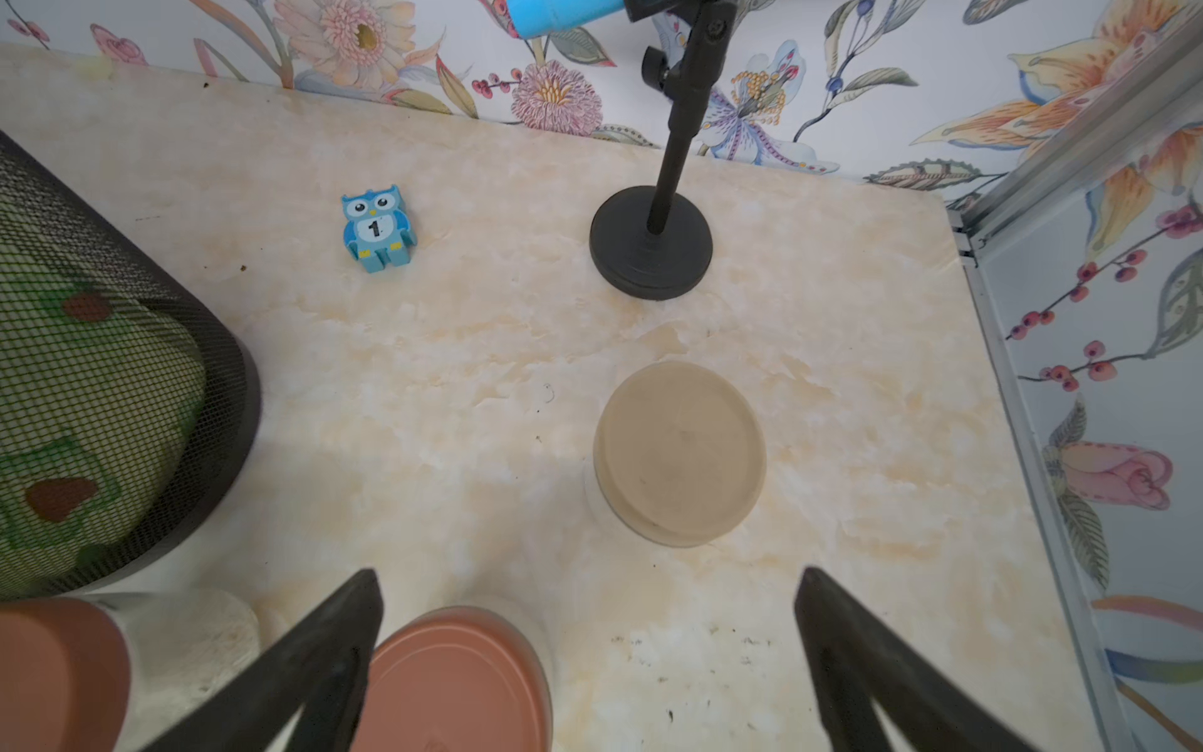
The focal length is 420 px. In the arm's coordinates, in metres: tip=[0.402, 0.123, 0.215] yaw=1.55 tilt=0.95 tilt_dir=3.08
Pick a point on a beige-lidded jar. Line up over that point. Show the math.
Beige-lidded jar: at (680, 453)
Going straight down, the gripper lands at: (569, 599)
Gap right in the picture ≈ 0.049 m
Gap up in the picture ≈ 0.058 m
Picture right, in the arm's axes = (cos(yaw), sin(yaw)) = (cos(1.55), sin(1.55)) = (0.021, 1.000)
Picture up, in the arm's axes = (-sin(yaw), cos(yaw)) = (-1.000, 0.021)
Move = gap right · picture right + gap up · picture up = 0.049 · (0.021, 1.000) + 0.058 · (-1.000, 0.021) = (-0.057, 0.050) m
Goal = tip + move = (0.402, 0.123) + (-0.057, 0.050) = (0.345, 0.173) m
Distance to move = √((-0.057)² + 0.050²) = 0.076 m
Lined up before moving (within 0.02 m)? 0.076 ≥ 0.02, so no
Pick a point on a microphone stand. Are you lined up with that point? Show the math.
Microphone stand: at (651, 244)
Going straight down, the gripper lands at: (569, 599)
Gap right in the picture ≈ 0.065 m
Gap up in the picture ≈ 0.261 m
Picture right, in the arm's axes = (cos(yaw), sin(yaw)) = (cos(1.55), sin(1.55)) = (0.021, 1.000)
Picture up, in the arm's axes = (-sin(yaw), cos(yaw)) = (-1.000, 0.021)
Move = gap right · picture right + gap up · picture up = 0.065 · (0.021, 1.000) + 0.261 · (-1.000, 0.021) = (-0.260, 0.070) m
Goal = tip + move = (0.402, 0.123) + (-0.260, 0.070) = (0.142, 0.193) m
Distance to move = √((-0.260)² + 0.070²) = 0.269 m
Lined up (within 0.02 m)? 0.269 ≥ 0.02, so no
